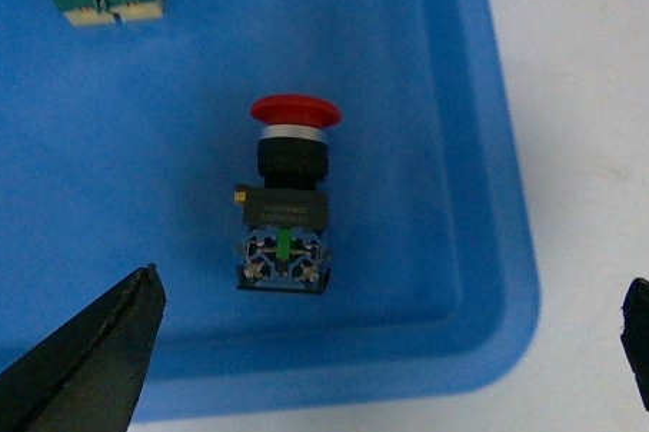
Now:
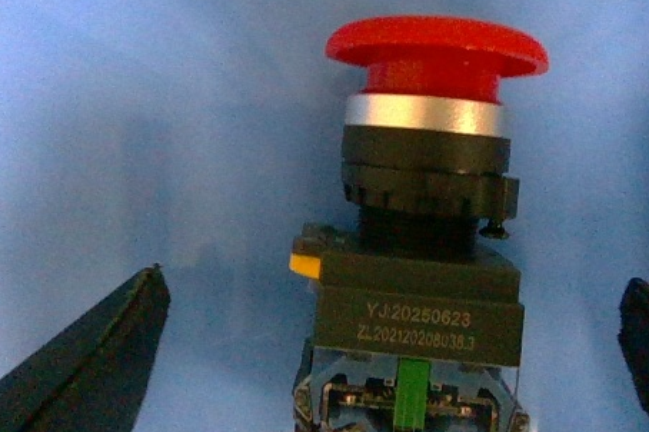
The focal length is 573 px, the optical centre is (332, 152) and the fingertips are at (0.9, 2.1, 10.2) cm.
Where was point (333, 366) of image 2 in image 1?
[251, 233]
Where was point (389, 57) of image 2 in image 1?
[276, 111]
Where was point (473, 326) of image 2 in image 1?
[307, 213]
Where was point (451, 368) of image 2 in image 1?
[299, 231]
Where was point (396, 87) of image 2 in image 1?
[278, 122]
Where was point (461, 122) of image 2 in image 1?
[304, 134]
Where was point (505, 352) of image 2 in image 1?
[320, 222]
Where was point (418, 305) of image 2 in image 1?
[285, 205]
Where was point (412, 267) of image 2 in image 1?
[282, 192]
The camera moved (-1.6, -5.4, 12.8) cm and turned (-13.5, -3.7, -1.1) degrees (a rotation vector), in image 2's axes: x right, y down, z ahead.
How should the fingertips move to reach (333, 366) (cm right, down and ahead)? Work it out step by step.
Same point in image 1: (251, 233)
Lens distortion: small
Without the rotation = (251, 233) rotated by (13.5, 3.7, 1.1) degrees = (289, 96)
Disparity in y = 96 - 366 = -270 px
Pixels from centre = 96 - 152 = -56 px
Depth = (focal length * move down - pixels from centre * move ahead) / disparity = (573 * (-5.4) - (-56) * 12.8) / (-270) = (-3094.2 - (-716.8)) / (-270) = -2377.4 / (-270) = 8.8 cm
Right of the camera = (x - centre x) * depth / focal length = (333 - 332) * 8.8 / 573 = 0.0 cm
Down from the camera = (y - centre y) * depth / focal length = (366 - 152) * 8.8 / 573 = 3.3 cm
Offset = (right, down, depth) - fingertips = (0.0, 3.3, 8.8) - (0.9, 2.1, 10.2) = (-0.9, 1.2, -1.4) cm
Would the fingertips close on that exact spot? yes
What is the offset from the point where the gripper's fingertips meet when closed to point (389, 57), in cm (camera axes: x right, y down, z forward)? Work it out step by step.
Same point in image 1: (276, 111)
Lens distortion: small
Without the rotation = (276, 111) rotated by (13.5, 3.7, 1.1) degrees = (314, -30)
Disparity in y = -30 - 57 = -87 px
Pixels from centre = -30 - 152 = -182 px
Depth = (focal length * move down - pixels from centre * move ahead) / disparity = (573 * (-5.4) - (-182) * 12.8) / (-87) = (-3094.2 - (-2329.6)) / (-87) = -764.6 / (-87) = 8.8 cm
Right of the camera = (x - centre x) * depth / focal length = (389 - 332) * 8.8 / 573 = 0.9 cm
Down from the camera = (y - centre y) * depth / focal length = (57 - 152) * 8.8 / 573 = -1.5 cm
Offset = (right, down, depth) - fingertips = (0.9, -1.5, 8.8) - (0.9, 2.1, 10.2) = (0.0, -3.6, -1.4) cm
Would the fingertips close on that exact spot? no
